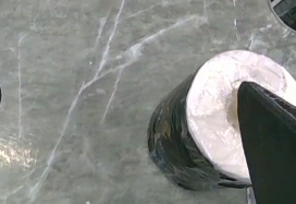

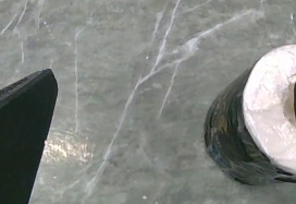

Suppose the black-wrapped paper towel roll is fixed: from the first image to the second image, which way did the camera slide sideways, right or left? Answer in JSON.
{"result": "left"}
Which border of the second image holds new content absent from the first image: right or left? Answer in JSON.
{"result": "left"}
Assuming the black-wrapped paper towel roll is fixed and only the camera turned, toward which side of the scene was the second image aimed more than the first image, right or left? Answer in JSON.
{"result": "left"}
